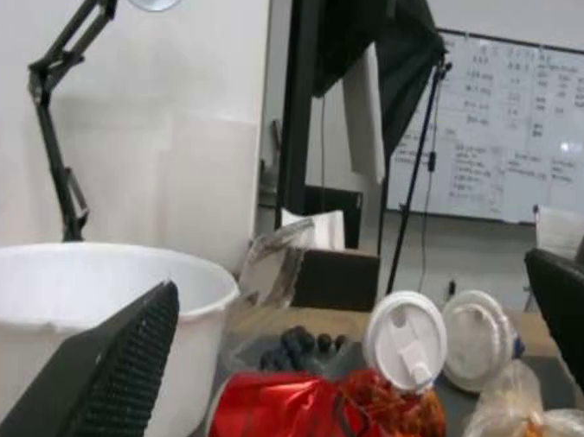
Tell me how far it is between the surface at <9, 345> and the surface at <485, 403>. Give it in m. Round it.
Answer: 0.30
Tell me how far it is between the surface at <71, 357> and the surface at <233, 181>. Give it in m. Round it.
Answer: 0.66
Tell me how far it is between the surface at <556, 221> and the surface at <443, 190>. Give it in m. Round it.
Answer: 0.79
